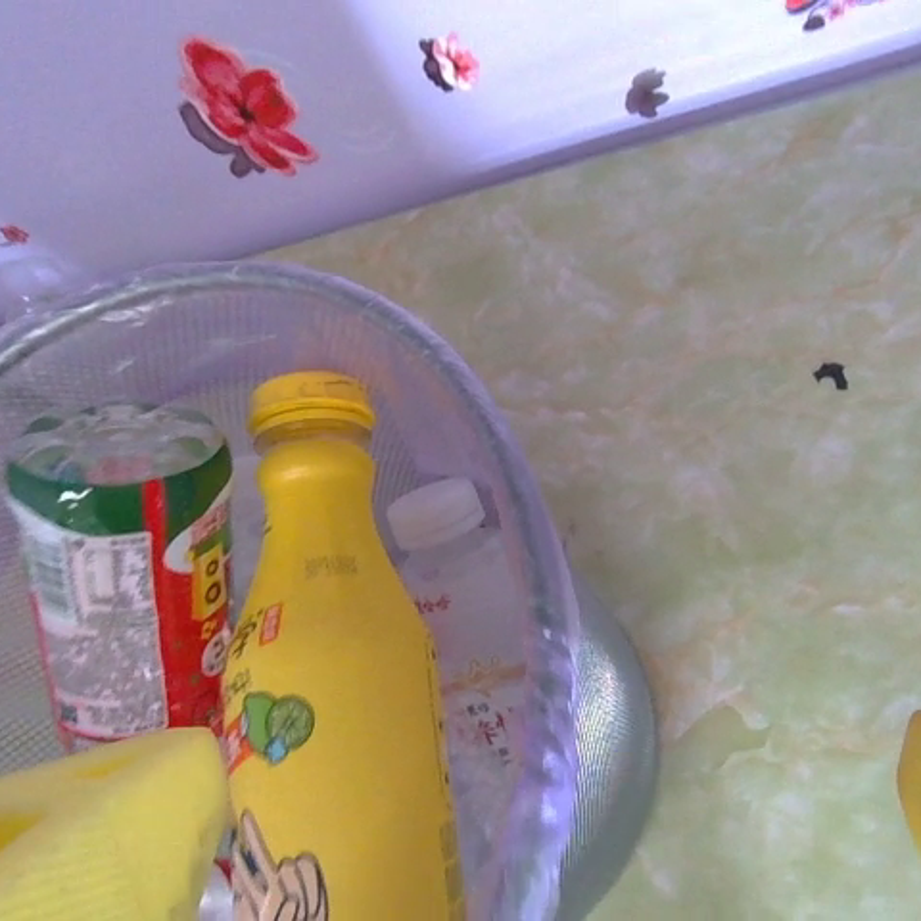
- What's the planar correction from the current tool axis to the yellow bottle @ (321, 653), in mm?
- left 67 mm / down 69 mm
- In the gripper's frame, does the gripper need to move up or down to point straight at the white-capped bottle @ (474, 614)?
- down
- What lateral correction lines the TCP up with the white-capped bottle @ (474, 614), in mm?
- left 32 mm
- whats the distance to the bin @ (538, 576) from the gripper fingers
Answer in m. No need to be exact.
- about 0.07 m
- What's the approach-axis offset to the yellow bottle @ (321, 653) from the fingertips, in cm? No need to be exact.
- about 10 cm
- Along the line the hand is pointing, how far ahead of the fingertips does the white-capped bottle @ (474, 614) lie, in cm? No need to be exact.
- about 19 cm
